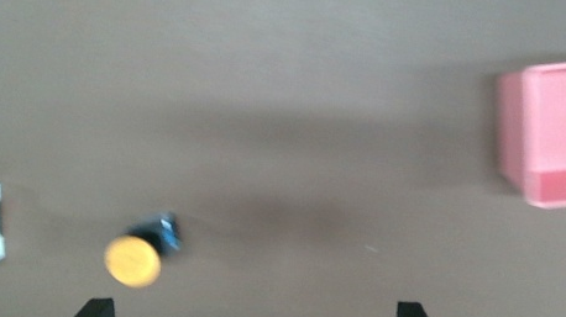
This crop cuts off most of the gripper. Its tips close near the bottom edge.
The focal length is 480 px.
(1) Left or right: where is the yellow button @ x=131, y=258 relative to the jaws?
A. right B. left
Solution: B
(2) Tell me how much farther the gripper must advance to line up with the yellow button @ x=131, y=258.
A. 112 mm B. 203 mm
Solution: B
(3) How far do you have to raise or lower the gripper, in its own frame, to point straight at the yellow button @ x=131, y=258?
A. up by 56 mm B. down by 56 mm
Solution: B
